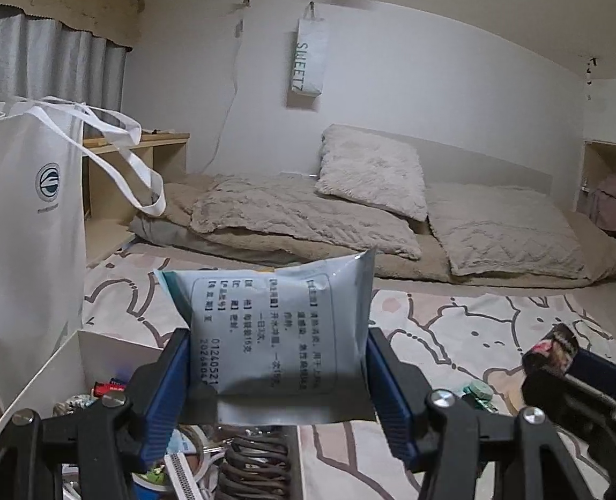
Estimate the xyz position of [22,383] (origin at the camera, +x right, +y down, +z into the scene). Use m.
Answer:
(-0.314, 0.153, 0.241)

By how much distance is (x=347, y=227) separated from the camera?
93.9 cm

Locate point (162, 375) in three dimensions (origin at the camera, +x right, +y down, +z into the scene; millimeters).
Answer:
(-41, 36, 82)

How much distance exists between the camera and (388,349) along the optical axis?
10.3 centimetres

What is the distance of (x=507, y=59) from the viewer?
1.11 metres

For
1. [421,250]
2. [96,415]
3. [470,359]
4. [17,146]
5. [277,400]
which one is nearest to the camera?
[96,415]

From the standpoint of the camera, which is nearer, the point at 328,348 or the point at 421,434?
the point at 421,434

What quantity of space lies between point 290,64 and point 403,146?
0.54 meters

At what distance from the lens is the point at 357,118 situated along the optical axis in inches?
47.70

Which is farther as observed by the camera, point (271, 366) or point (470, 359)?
point (470, 359)

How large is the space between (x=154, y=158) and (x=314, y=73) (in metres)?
0.72

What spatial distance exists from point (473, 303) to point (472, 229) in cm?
31.4

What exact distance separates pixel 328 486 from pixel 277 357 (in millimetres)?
319

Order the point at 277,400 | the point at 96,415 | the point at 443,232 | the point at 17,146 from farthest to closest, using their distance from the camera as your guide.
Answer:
the point at 443,232 → the point at 17,146 → the point at 277,400 → the point at 96,415

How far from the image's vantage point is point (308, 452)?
1.173 ft

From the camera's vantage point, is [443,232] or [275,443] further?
[443,232]

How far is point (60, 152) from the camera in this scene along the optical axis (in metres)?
0.28

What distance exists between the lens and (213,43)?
1087 mm

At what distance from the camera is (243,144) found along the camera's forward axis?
4.069 ft

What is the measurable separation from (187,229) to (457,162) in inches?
43.40

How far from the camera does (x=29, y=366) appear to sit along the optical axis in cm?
25.4

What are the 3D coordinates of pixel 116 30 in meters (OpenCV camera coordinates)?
(-0.707, -0.855, 0.894)

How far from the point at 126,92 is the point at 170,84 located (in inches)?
8.32
